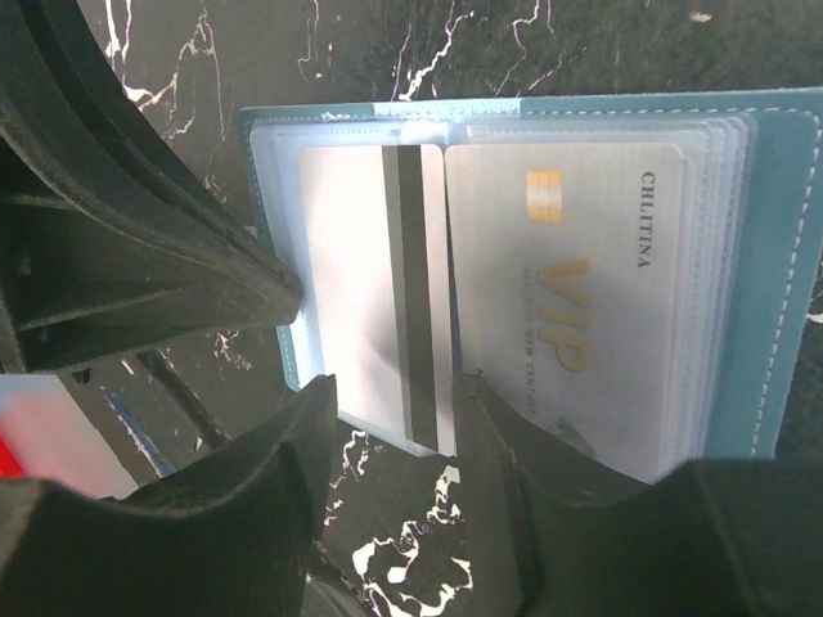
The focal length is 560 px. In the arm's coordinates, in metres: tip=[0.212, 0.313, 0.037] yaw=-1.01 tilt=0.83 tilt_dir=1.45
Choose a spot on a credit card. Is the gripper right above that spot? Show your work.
Credit card: pixel (351, 283)
Going straight down, the gripper lands at: (426, 366)
Error right in the picture ~ -0.030 m
Error up in the picture ~ 0.019 m
Picture right, in the arm's axes = (cos(yaw), sin(yaw)) = (cos(-1.01), sin(-1.01)) = (0.532, -0.847)
Picture up, in the arm's axes = (-sin(yaw), cos(yaw)) = (0.847, 0.532)
Move = error right * picture right + error up * picture up = -0.030 * (0.532, -0.847) + 0.019 * (0.847, 0.532) = (0.000, 0.036) m
Target = tip + move = (0.212, 0.313) + (0.000, 0.036) = (0.212, 0.349) m
Length of the move = sqrt(0.000**2 + 0.036**2) = 0.036 m
Lined up (within 0.02 m)? 0.036 >= 0.02, so no
